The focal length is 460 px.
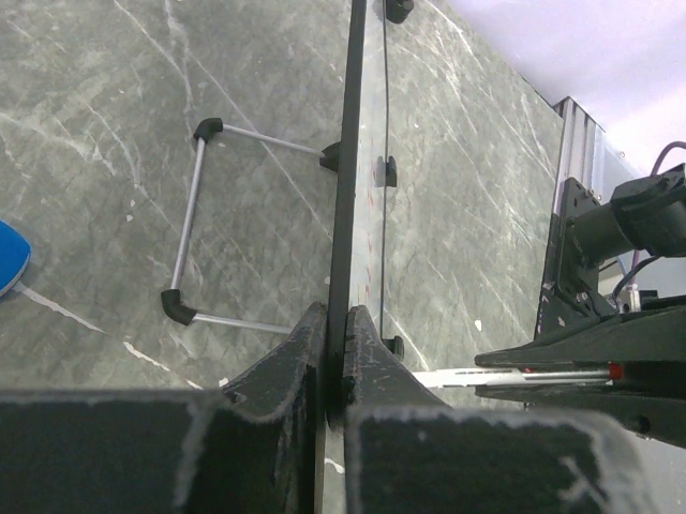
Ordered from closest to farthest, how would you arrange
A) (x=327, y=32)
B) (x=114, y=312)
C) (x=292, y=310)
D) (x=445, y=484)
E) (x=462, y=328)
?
(x=445, y=484), (x=114, y=312), (x=292, y=310), (x=462, y=328), (x=327, y=32)

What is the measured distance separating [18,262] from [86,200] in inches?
2.32

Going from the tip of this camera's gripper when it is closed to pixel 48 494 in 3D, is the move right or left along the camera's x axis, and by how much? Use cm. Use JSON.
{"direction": "left", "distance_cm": 1.9}

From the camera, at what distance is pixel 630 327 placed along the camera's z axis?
199 millimetres

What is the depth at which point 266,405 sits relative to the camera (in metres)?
0.07

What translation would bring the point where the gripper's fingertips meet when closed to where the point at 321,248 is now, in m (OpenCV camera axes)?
(-0.016, -0.025, 0.216)

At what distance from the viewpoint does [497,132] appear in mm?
572

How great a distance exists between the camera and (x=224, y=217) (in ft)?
1.08

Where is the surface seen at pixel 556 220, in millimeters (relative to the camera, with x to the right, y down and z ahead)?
(267, -46, 565)

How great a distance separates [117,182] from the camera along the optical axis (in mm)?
300

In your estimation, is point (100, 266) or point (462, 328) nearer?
point (100, 266)

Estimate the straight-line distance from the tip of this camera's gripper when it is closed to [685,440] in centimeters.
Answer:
15.0

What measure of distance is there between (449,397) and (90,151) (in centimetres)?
31.9

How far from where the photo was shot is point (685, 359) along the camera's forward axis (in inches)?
7.04

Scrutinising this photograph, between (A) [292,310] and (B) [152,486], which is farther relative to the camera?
(A) [292,310]

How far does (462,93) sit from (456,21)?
5.35 inches

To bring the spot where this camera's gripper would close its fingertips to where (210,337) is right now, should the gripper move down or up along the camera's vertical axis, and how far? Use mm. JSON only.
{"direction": "down", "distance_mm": 33}

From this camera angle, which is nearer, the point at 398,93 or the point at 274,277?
the point at 274,277

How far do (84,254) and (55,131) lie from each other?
0.08 meters

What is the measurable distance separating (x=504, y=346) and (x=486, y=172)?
0.669 ft

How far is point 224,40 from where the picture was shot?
0.39 metres

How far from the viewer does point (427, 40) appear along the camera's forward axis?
56.3cm

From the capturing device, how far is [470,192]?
49.6 cm

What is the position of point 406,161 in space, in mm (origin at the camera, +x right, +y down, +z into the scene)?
(64, -95, 458)

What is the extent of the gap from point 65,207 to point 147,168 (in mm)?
57

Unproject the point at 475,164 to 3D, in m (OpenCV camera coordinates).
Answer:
(0.151, -0.105, 0.520)

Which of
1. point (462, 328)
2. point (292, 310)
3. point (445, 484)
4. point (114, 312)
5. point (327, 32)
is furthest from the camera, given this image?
point (327, 32)
